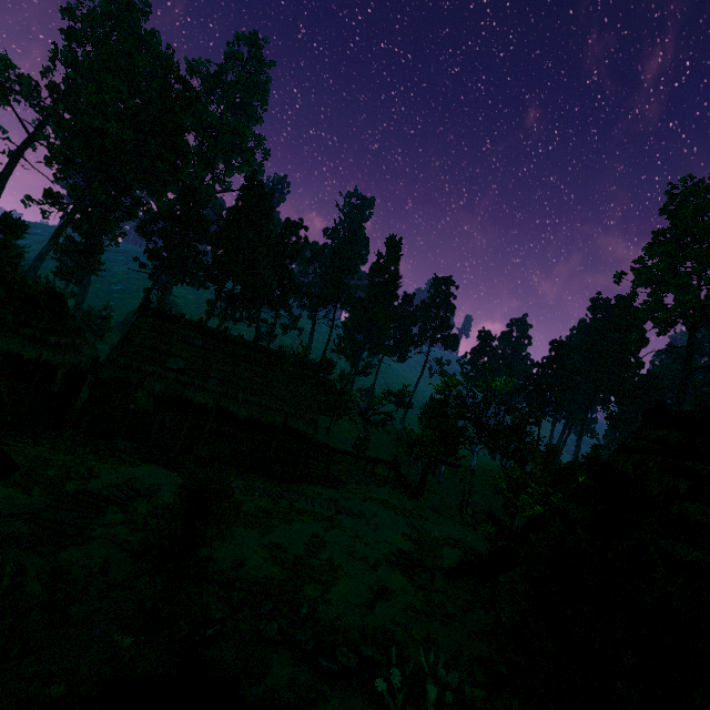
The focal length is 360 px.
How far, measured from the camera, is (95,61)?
4975cm

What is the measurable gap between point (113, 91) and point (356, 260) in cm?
4463

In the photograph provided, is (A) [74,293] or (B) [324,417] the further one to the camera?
(A) [74,293]

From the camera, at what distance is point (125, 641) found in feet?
23.5

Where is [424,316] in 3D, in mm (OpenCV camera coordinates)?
(13525, -7466, 69250)

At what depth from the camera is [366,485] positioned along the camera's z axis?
82.5 feet

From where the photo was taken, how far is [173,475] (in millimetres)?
16172

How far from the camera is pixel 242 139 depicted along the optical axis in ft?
178

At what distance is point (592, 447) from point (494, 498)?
43.7 meters

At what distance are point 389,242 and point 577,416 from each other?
156 feet

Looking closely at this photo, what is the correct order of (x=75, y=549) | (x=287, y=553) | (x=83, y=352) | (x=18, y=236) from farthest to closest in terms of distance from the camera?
(x=18, y=236) > (x=83, y=352) > (x=287, y=553) > (x=75, y=549)

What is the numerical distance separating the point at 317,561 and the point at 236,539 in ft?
9.66

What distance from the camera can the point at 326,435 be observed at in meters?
46.6

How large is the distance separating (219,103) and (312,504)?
7280cm

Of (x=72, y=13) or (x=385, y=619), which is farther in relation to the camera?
(x=72, y=13)

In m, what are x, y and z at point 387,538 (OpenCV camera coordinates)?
(1.52, 8.53, 16.48)

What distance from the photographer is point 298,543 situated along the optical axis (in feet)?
44.0

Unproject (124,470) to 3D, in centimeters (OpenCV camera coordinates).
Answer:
(-977, 492, 1506)

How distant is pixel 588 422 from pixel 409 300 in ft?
136

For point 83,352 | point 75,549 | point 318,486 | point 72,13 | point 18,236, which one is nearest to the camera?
point 75,549

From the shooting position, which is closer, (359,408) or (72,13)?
(359,408)

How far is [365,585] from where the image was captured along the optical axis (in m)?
11.8

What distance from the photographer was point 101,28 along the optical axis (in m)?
54.9
